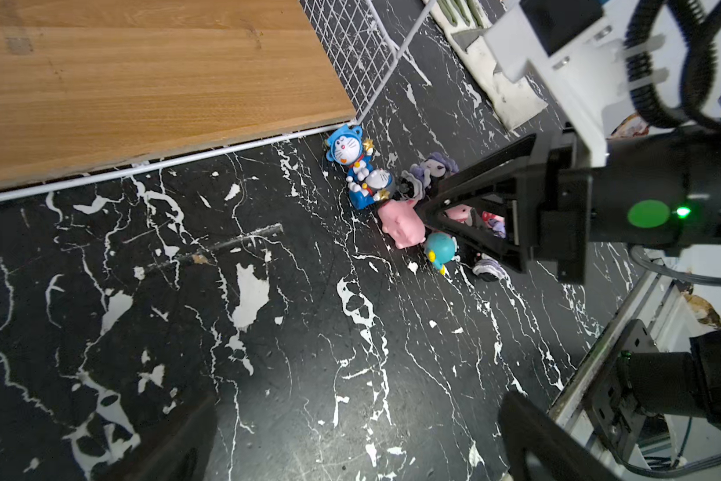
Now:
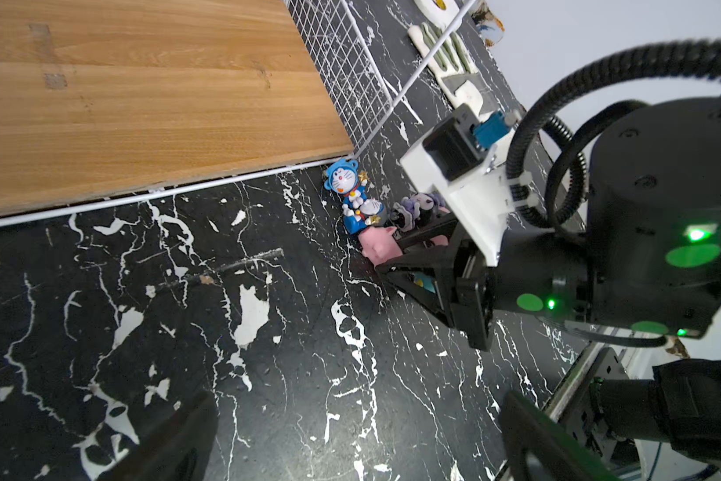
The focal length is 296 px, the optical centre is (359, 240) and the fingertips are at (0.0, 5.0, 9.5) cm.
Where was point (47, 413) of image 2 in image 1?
[33, 404]
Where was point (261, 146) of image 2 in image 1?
[253, 112]
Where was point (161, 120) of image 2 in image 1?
[141, 87]
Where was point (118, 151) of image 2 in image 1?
[95, 122]
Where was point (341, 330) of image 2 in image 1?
[348, 308]
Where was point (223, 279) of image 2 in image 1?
[218, 258]
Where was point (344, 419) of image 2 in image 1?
[354, 401]
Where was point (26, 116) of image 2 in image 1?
out of view
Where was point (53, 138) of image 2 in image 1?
[21, 109]
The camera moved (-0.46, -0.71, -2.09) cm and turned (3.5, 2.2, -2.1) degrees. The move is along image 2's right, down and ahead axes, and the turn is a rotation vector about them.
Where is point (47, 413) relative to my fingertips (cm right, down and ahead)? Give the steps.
Same point in image 1: (33, 404)
Lens distortion: small
Corrected for the turn = (33, 404) rotated by (-3.5, -2.2, 2.1) degrees = (-13, 423)
Disparity in x = -13 - 47 = -60 px
Pixels from centre = -13 - 359 = -372 px
Depth = (focal length × move right - pixels from centre × move ahead) / disparity = (296 × (-0.46) - (-372) × (-2.09)) / (-60) = (-136.16 - 777.48) / (-60) = -913.64 / (-60) = 15.2 cm
Right of the camera ≈ -16.1 cm
Down from the camera ≈ 8.4 cm
Offset = (right, down, depth) - fingertips = (-16.1, 8.4, 15.2) - (0.0, 5.0, 9.5) = (-16.1, 3.4, 5.7) cm
Would closing now pinch that exact spot? no
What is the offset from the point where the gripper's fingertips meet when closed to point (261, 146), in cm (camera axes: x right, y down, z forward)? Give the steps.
Same point in image 1: (253, 112)
Lens distortion: small, but non-square pixels can throw off triangulation
Estimated depth ≈ 26.0 cm
Right of the camera ≈ -8.6 cm
Down from the camera ≈ -7.7 cm
Offset = (right, down, depth) - fingertips = (-8.6, -7.7, 26.0) - (0.0, 5.0, 9.5) = (-8.6, -12.7, 16.5) cm
Would closing now pinch that exact spot? no
